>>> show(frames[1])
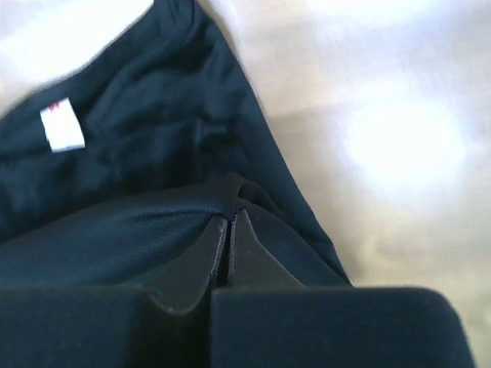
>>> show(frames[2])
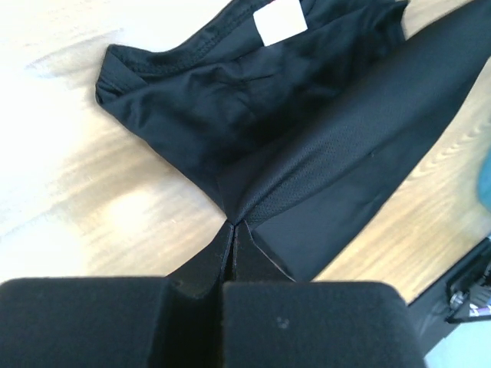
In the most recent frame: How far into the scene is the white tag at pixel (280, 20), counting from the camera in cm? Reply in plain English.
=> 20 centimetres or so.
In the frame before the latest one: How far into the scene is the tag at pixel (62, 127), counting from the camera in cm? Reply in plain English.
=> 25 centimetres from the camera.
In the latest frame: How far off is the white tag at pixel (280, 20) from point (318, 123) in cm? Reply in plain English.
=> They're about 9 centimetres apart.
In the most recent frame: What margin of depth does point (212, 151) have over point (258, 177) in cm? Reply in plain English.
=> Point (212, 151) is farther by 6 centimetres.
